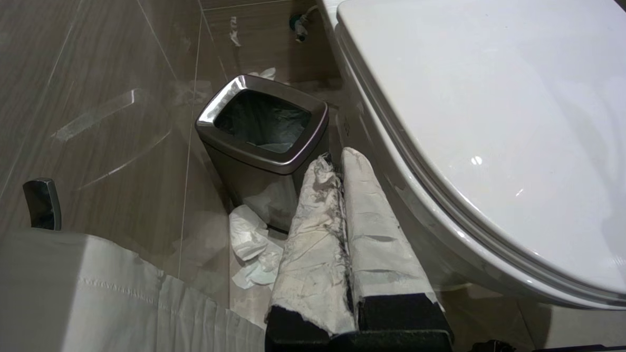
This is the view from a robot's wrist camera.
Q1. Quick one: the spot at pixel (82, 145) or the spot at pixel (40, 189), which is farther out from the camera?
A1. spot at pixel (82, 145)

Q2. The spot at pixel (86, 213) vs the spot at pixel (62, 279): how much deeper into the scene is the first in cm? Digits only.
A2. 16.3

Q3. how far is it the spot at pixel (82, 145) to the spot at pixel (144, 308)
Give it in cm. Digits only.
A3. 21.5

Q4. Could you check which is nearer to the camera, the spot at pixel (144, 308) or the spot at pixel (518, 20)?
A4. spot at pixel (144, 308)

Q5. What's the depth to the spot at pixel (506, 202) in cm? Digits only.
A5. 36.0

Q6. Estimate, in the real 3D scene, the distance from the spot at pixel (40, 189) to the spot at pixel (518, 20). Give it in cm. Digits only.
A6. 59.9

